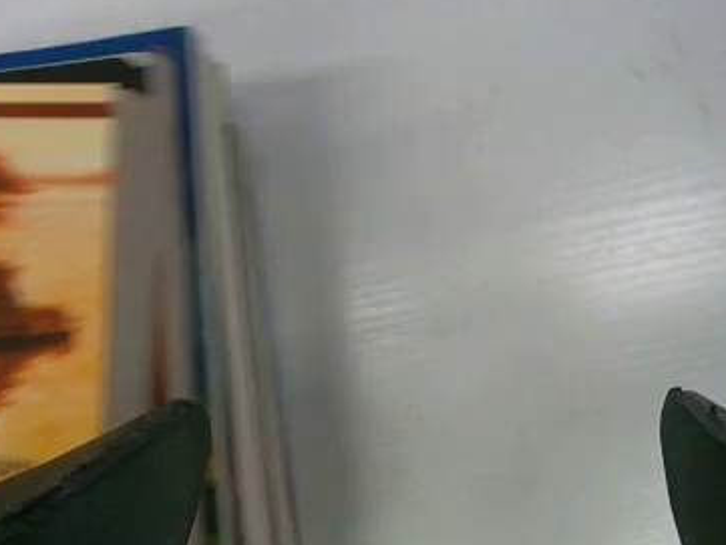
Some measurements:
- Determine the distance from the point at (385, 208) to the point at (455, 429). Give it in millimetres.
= 95
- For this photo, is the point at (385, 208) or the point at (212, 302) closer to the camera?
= point at (212, 302)
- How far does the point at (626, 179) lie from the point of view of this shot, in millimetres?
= 307
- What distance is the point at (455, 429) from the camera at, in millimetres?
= 322
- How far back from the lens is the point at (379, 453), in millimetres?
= 330
